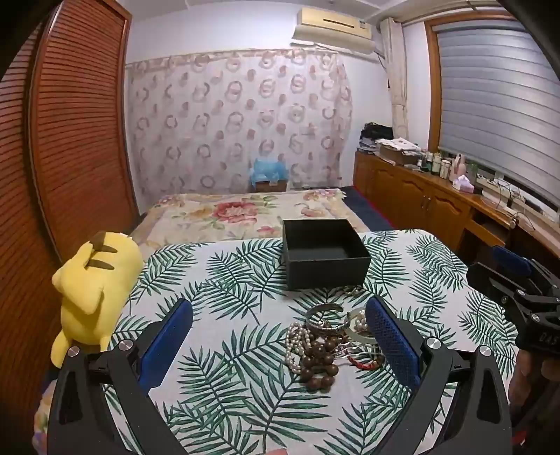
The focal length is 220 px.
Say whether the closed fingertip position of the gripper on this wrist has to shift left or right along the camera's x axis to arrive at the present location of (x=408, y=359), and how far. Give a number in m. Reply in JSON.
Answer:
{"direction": "right", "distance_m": 0.048}

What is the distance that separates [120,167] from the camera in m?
0.951

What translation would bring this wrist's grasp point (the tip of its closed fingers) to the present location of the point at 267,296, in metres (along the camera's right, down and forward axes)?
(-0.018, 0.054, 0.186)

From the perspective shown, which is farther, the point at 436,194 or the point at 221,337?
the point at 436,194

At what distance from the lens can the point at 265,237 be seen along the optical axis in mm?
999

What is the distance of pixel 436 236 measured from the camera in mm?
1247

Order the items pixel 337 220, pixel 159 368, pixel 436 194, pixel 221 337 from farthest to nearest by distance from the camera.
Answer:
pixel 436 194 > pixel 337 220 > pixel 221 337 > pixel 159 368

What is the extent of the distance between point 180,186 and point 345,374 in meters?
2.253

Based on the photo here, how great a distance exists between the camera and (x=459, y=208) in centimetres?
102.6

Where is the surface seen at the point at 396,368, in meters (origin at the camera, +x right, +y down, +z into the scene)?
(0.048, 0.053, 0.067)

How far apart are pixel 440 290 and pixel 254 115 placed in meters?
2.104

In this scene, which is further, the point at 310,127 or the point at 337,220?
the point at 310,127

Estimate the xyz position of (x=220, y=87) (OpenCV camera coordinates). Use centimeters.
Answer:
(-56.8, -145.2, 164.2)

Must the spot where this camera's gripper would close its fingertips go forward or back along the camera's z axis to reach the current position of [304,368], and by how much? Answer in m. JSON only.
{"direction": "forward", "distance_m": 0.073}

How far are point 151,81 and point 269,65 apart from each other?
1189mm

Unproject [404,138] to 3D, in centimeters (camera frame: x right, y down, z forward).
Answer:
(129.9, -103.4, 178.8)

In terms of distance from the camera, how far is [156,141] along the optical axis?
1.746 m

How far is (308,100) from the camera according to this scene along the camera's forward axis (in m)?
1.854

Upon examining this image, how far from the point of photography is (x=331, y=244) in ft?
1.405

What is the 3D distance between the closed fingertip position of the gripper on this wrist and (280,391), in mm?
144

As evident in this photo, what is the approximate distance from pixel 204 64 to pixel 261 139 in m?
1.017

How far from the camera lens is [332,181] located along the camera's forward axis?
2291 mm

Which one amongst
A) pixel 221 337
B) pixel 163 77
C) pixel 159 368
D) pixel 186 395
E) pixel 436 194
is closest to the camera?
pixel 159 368

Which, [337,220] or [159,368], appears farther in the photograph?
[337,220]

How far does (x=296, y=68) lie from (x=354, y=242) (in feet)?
7.031

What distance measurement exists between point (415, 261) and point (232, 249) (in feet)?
1.248

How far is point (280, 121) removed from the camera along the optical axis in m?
1.944
